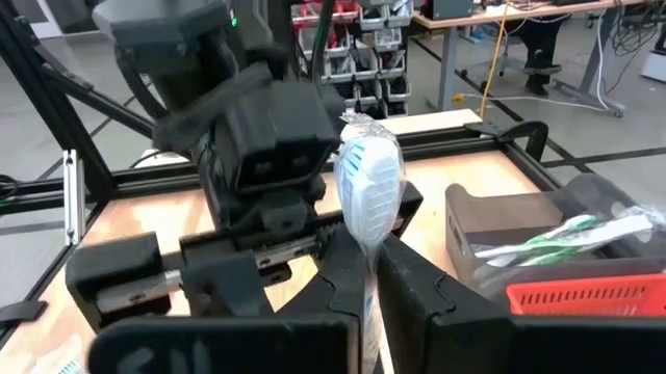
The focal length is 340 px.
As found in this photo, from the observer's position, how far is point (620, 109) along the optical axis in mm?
2367

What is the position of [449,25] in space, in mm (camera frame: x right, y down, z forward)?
(644, -920, 1883)

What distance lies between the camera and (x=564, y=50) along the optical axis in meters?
3.342

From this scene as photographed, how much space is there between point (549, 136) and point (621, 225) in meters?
2.259

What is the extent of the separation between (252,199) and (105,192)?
0.558 m

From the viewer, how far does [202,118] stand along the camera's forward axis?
171mm

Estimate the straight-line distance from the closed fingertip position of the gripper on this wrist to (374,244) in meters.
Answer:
0.016

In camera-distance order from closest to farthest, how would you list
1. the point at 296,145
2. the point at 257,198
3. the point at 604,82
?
the point at 296,145 → the point at 257,198 → the point at 604,82

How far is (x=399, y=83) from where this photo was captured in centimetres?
219.1

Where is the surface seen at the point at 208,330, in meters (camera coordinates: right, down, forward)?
(-0.013, 0.015, 0.035)

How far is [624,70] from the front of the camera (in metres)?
2.715

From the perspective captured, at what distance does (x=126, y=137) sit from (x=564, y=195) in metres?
3.164

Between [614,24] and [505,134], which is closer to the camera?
[505,134]

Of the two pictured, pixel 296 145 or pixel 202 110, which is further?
pixel 202 110

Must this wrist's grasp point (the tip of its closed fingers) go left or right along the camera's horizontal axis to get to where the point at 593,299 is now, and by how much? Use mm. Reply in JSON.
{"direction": "right", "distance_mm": 243}

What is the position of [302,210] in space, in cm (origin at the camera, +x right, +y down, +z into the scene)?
(-1.7, 1.1, 17.4)

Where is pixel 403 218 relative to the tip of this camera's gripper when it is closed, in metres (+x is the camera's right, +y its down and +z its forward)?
(0.034, 0.001, 0.108)

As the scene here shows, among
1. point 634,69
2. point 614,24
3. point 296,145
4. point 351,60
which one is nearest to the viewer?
point 296,145

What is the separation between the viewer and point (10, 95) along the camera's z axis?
3802 millimetres

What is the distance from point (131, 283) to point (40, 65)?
50.0 cm

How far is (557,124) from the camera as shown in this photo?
7.756 feet

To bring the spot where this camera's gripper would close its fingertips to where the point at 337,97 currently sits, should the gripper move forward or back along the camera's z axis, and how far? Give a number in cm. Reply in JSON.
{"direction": "forward", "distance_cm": 4.8}

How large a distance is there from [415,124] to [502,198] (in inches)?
12.75

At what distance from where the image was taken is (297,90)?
0.150 m

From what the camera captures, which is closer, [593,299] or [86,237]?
[593,299]

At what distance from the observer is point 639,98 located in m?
2.575

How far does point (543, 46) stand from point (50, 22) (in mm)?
5743
